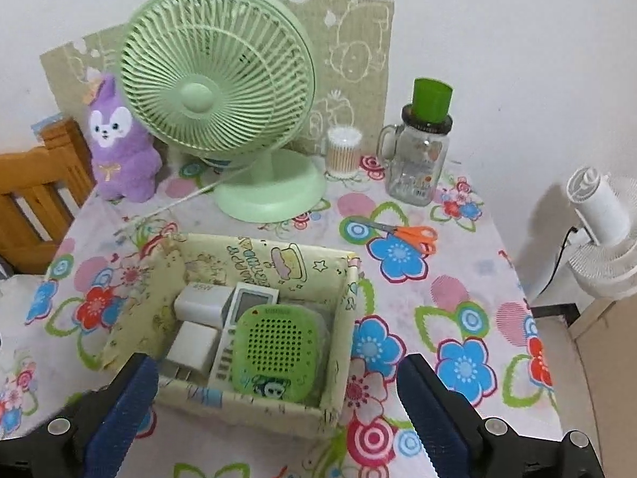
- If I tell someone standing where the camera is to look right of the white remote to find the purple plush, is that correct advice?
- No.
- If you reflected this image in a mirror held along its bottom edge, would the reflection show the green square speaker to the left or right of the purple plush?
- Right.
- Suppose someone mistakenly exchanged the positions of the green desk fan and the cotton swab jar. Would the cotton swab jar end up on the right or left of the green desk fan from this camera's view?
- Left.
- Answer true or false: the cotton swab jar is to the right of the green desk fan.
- True.
